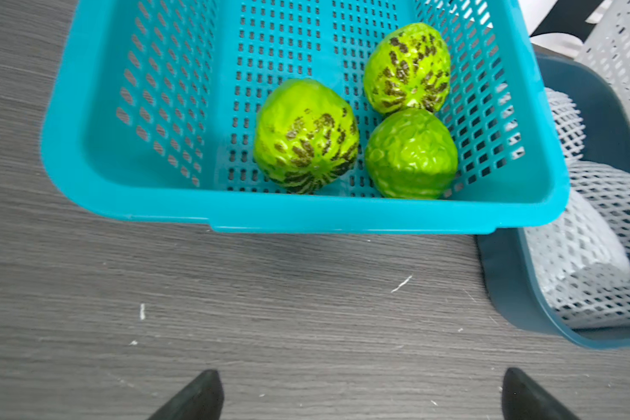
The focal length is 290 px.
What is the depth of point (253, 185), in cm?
22.9
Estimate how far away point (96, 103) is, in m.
0.125
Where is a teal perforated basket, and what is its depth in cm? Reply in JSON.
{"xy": [338, 222], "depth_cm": 13.1}
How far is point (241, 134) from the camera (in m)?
0.239
